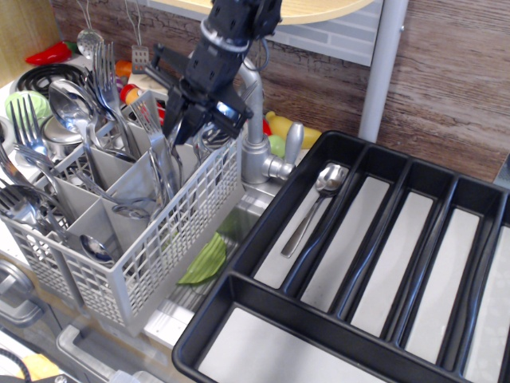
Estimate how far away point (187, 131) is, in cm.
42.1
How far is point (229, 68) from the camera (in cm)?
39.7
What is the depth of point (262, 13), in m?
0.349
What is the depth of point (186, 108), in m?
0.440
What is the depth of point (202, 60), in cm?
38.5
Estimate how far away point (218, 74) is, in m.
0.386
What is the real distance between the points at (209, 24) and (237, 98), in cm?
6.7
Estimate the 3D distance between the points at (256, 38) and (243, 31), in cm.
1.4
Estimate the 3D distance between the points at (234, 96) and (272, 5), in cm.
8.2
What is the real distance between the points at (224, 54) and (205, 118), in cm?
6.1
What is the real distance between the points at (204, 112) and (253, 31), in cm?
7.9
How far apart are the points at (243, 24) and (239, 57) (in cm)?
4.7
